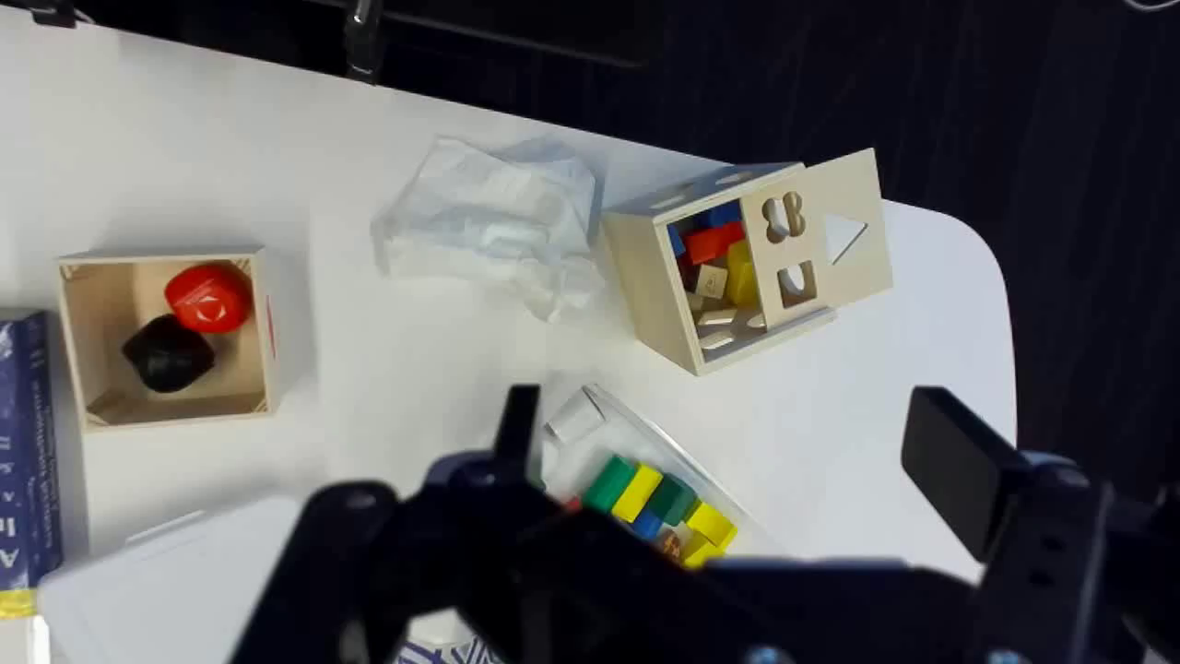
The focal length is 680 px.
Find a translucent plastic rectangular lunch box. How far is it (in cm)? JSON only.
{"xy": [636, 443], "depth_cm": 72.0}
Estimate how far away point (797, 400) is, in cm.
77.4
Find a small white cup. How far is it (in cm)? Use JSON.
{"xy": [576, 417], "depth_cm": 64.8}
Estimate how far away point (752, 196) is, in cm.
55.7
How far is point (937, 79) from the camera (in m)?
1.606
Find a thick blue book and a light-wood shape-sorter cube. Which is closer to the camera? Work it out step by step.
Thick blue book: at (23, 452), depth ~ 51.1 cm
Light-wood shape-sorter cube: at (648, 286), depth ~ 59.5 cm
Comparison: 51.1 < 59.5
Closer to the camera: thick blue book
